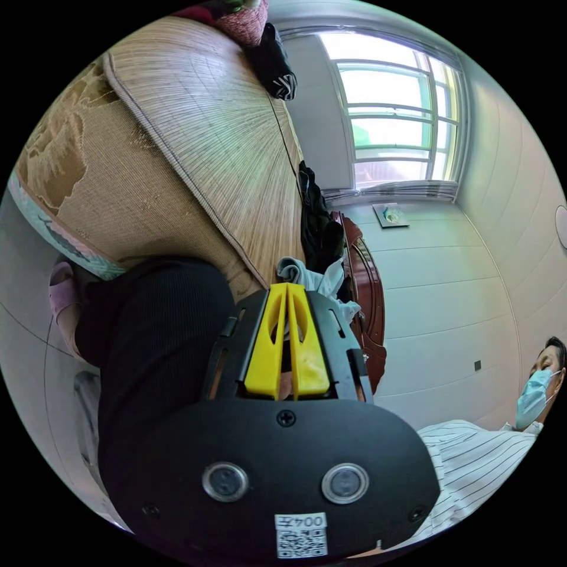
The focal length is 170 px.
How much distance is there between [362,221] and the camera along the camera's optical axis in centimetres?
213.1

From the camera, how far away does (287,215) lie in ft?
1.682

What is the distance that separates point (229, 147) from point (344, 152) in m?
2.348

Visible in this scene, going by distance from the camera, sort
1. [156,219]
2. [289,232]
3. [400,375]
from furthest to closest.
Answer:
[400,375] > [289,232] > [156,219]

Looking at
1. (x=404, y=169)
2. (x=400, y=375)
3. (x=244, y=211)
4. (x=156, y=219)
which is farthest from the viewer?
(x=404, y=169)

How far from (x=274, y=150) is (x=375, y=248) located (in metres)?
1.855

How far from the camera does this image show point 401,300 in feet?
4.898

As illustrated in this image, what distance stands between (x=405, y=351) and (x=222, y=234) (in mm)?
1753

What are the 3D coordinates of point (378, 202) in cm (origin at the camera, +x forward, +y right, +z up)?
(217.8, 143.8, 136.2)

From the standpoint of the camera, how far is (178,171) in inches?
4.44

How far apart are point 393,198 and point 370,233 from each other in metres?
0.859

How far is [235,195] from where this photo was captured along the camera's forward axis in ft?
0.708

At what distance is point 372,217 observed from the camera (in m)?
2.107

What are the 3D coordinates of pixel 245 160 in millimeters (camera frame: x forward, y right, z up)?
(245, -77, 236)

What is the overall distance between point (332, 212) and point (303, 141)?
41.52 inches

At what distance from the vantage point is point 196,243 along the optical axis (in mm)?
175

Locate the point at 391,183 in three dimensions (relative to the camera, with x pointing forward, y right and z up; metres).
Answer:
(1.881, 1.563, 1.570)

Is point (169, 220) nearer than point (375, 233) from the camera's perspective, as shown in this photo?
Yes

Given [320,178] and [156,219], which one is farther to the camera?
[320,178]

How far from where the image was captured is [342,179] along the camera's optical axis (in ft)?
6.715

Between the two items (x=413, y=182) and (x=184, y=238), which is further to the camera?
(x=413, y=182)

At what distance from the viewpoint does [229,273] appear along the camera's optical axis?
22.7cm

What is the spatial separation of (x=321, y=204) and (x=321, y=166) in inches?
61.88
